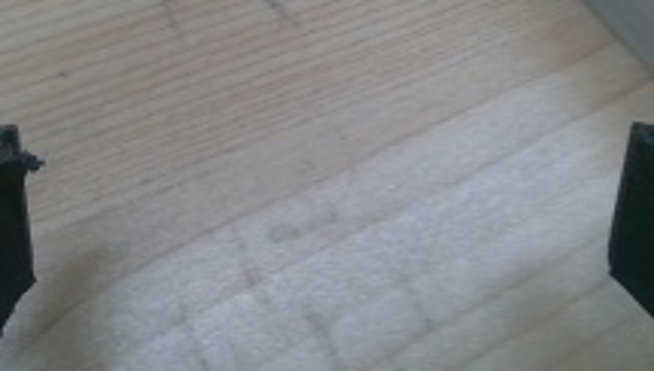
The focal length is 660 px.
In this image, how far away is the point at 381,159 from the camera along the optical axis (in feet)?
0.404

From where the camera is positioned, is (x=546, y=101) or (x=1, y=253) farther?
(x=546, y=101)

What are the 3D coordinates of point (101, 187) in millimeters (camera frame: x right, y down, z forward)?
(-41, 0, 116)

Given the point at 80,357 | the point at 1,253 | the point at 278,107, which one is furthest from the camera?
the point at 278,107

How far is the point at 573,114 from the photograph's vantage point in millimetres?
131

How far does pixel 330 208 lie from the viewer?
0.389 feet

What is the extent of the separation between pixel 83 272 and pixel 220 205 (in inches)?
1.02

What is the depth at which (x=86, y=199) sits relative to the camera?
115mm

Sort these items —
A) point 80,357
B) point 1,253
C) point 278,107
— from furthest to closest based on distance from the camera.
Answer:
point 278,107
point 80,357
point 1,253

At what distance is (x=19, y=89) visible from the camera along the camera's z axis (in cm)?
12.2

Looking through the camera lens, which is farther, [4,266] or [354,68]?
[354,68]

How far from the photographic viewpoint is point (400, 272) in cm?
11.5

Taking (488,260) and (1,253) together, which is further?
(488,260)

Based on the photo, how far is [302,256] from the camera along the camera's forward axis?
11.5cm

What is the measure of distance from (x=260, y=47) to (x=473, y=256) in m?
0.056

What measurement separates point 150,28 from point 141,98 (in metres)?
0.017

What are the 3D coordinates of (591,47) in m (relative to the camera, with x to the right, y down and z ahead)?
(0.053, -0.028, 0.137)

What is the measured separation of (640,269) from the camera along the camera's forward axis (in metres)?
0.094

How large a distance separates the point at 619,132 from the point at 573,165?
0.040ft

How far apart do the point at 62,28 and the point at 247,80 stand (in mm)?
40

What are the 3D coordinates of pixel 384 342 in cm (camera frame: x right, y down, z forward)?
(0.9, 2.5, 11.1)

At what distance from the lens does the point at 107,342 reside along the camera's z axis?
10.6cm

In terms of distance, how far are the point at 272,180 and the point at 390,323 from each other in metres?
0.031
